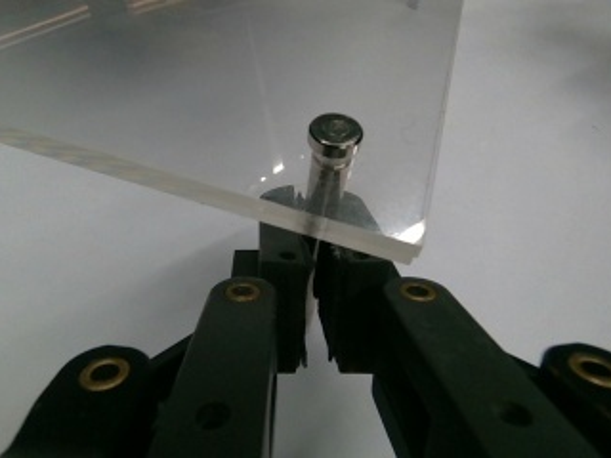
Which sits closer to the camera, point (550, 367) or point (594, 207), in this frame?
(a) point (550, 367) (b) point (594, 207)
a

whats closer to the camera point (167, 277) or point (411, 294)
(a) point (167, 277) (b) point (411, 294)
b

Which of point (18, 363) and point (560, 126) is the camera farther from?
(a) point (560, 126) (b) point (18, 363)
a

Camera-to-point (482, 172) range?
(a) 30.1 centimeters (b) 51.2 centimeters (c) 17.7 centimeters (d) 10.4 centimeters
c

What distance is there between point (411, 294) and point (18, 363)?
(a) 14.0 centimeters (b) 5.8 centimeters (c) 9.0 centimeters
c

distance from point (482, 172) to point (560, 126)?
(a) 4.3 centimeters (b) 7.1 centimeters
b

